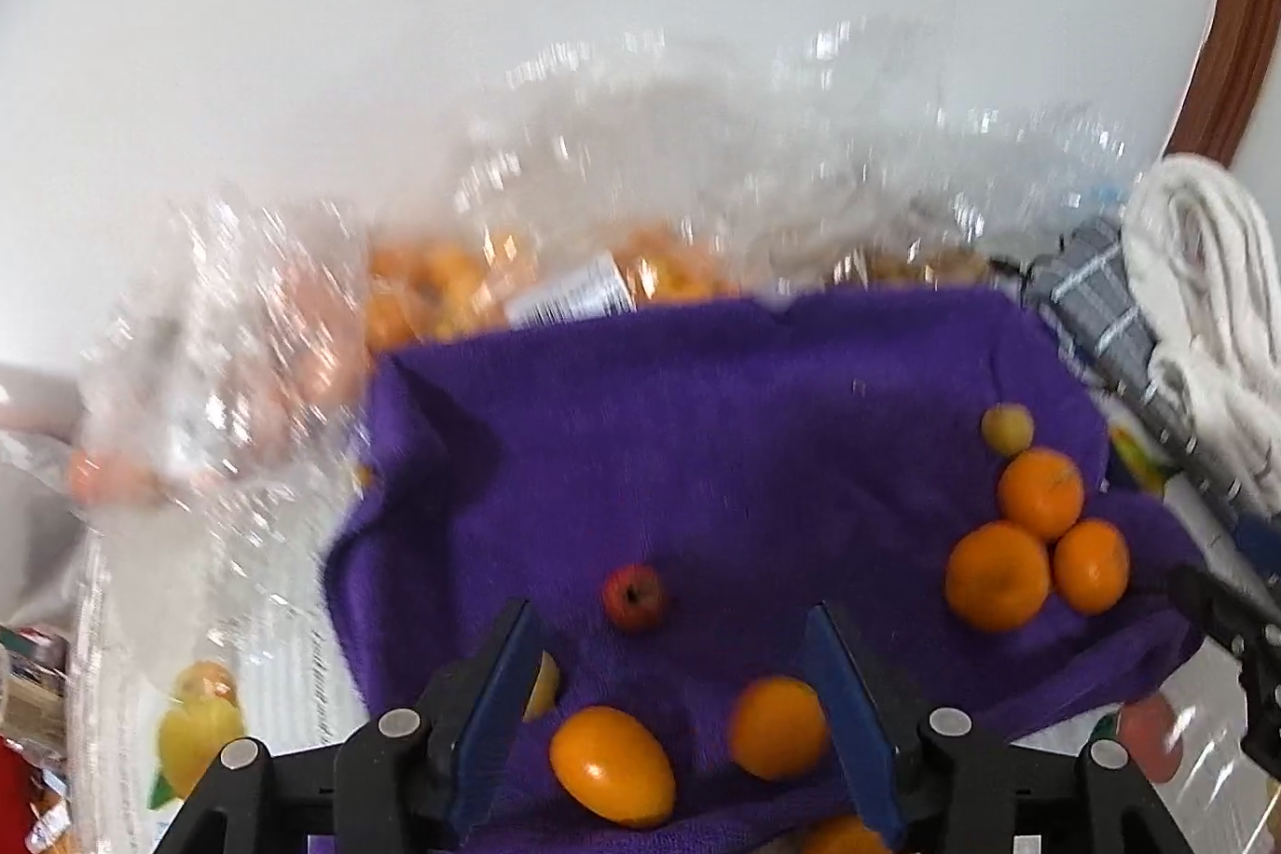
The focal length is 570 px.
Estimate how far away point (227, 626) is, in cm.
18.3
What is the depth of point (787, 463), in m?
0.242
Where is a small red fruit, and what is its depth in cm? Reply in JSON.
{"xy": [633, 597], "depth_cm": 18.8}
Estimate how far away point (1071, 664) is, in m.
0.165
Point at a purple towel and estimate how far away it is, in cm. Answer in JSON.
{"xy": [759, 415], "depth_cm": 25.7}
